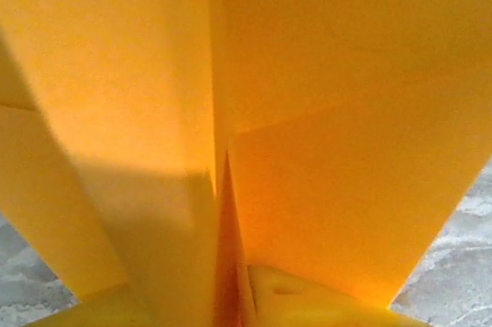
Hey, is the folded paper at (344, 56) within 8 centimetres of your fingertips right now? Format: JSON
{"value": true}
